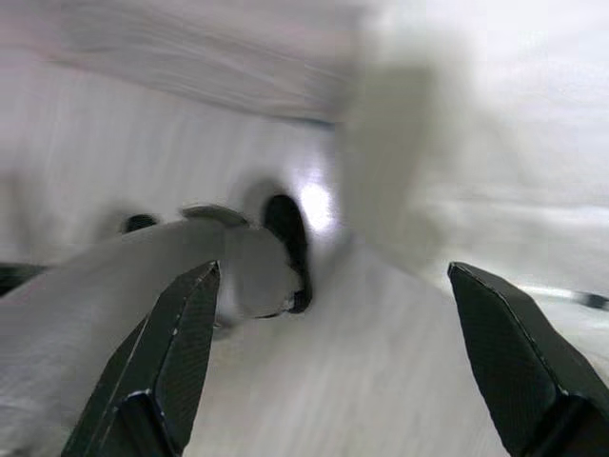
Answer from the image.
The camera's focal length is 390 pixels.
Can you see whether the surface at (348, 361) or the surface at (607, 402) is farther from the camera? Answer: The surface at (348, 361)
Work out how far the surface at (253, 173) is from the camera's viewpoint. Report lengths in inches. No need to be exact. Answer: Approximately 24 inches
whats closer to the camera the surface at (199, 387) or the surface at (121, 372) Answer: The surface at (121, 372)
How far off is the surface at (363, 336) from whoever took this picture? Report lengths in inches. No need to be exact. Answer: Approximately 25 inches
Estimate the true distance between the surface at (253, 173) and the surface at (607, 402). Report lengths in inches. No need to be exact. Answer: Approximately 23 inches
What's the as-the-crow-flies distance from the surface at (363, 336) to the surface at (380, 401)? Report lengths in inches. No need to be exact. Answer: Approximately 4 inches
